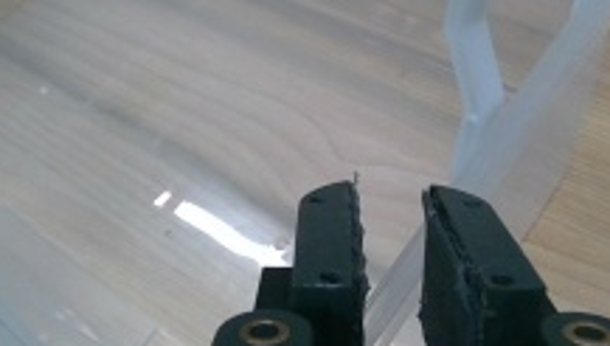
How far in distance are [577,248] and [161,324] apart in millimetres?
152

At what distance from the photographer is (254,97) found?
0.917 ft

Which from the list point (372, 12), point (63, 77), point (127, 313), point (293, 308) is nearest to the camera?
point (293, 308)

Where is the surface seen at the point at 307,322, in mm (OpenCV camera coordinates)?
(0, 18, 73)

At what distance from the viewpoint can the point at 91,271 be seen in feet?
0.811

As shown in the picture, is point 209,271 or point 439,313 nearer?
point 439,313

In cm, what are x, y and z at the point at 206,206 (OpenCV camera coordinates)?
(-4.0, 1.4, 25.2)

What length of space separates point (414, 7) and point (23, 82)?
0.201 meters

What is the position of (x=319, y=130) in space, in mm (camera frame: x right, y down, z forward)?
(6, -18, 260)

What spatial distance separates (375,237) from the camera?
226 millimetres

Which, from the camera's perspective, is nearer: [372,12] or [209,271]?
[209,271]

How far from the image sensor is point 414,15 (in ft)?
0.935

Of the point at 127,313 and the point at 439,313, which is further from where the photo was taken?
the point at 127,313

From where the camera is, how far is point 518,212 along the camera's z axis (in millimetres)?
209

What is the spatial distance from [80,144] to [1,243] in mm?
55

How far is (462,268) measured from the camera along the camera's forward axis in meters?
0.080

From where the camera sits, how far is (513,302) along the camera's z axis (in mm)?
72

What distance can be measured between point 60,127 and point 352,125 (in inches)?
5.59

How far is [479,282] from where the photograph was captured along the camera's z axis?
2.95 inches

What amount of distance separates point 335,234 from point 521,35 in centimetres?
20.9

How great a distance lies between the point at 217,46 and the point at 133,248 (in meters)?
0.111

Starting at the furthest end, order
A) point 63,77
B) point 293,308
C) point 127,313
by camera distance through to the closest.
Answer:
point 63,77, point 127,313, point 293,308

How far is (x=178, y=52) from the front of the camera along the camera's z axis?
0.308 meters
